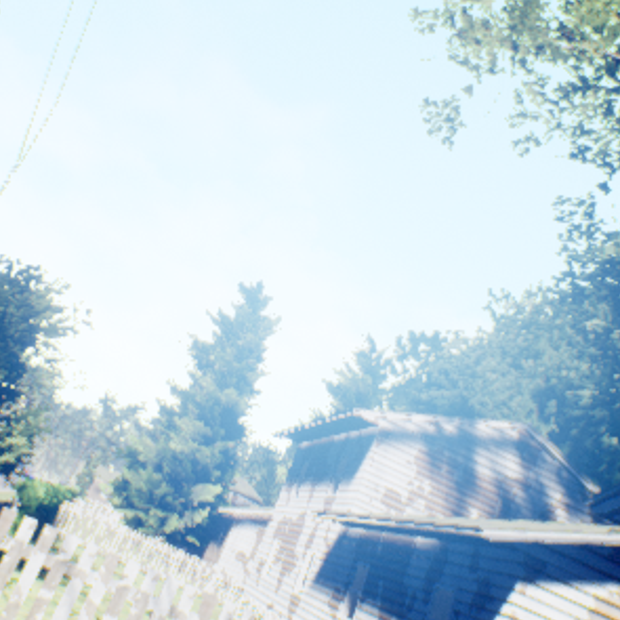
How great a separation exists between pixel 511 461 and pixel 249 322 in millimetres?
41356

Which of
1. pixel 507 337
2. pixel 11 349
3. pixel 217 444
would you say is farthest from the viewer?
pixel 217 444

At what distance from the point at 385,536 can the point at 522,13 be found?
15165 mm

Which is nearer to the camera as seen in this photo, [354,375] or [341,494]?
[341,494]

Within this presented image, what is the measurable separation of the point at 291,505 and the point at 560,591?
17.6 metres

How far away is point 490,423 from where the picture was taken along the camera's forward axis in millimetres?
24615

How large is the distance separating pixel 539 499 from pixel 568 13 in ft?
55.5

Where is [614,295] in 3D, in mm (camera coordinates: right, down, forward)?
(20839, -1239, 46721)

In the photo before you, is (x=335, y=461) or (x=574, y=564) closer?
(x=574, y=564)

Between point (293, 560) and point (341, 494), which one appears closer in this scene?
point (341, 494)

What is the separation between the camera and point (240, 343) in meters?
55.7

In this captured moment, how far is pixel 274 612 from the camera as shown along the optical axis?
25762 millimetres

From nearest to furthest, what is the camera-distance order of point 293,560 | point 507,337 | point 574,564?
1. point 574,564
2. point 293,560
3. point 507,337

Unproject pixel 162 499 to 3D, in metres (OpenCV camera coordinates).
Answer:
(-10.47, 13.12, 48.65)

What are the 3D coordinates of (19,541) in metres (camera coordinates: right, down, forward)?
(-3.75, 2.93, 8.86)

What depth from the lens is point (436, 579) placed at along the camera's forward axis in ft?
52.8

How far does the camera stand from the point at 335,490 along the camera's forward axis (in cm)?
2649

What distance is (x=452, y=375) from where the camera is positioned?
3945 cm

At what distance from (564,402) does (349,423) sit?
20.2m

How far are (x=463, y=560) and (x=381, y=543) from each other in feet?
15.2

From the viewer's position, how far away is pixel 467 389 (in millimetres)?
39899

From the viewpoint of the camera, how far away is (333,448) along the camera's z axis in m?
27.8

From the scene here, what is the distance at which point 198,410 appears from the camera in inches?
2059
